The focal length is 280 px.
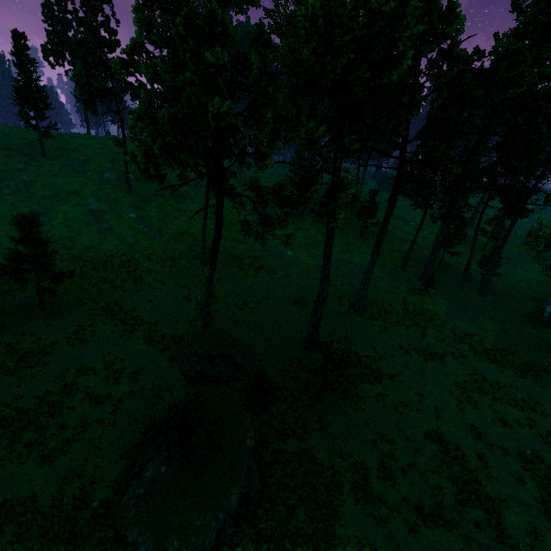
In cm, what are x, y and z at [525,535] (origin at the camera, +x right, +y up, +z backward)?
(1274, -1322, -1403)

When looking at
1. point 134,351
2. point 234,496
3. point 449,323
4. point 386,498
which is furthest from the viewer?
point 449,323

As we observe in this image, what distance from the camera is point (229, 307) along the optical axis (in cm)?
2948

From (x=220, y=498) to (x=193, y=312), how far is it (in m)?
17.5

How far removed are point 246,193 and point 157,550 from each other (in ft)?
178

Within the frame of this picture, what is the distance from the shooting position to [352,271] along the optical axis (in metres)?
39.9

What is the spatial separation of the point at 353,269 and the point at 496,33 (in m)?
28.9

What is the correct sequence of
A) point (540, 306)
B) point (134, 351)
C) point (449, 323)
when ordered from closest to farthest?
point (134, 351) → point (449, 323) → point (540, 306)

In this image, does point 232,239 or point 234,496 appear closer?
point 234,496

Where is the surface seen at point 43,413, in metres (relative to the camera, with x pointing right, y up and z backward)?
(-14.09, -8.39, -16.73)

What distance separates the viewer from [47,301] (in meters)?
26.2

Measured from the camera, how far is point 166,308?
28172 millimetres

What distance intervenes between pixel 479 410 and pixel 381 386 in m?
7.17

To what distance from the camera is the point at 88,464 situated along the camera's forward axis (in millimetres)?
15109

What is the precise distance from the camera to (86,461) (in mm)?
15195

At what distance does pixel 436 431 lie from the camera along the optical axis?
18844mm

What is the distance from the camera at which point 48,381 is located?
60.4 feet

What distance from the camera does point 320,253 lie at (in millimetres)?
43750

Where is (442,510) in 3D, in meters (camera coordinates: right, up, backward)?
(8.81, -12.45, -14.57)

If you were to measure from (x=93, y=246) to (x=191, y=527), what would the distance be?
3329 centimetres

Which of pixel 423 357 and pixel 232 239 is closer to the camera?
pixel 423 357

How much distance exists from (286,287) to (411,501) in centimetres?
2311

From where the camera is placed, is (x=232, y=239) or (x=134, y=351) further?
(x=232, y=239)
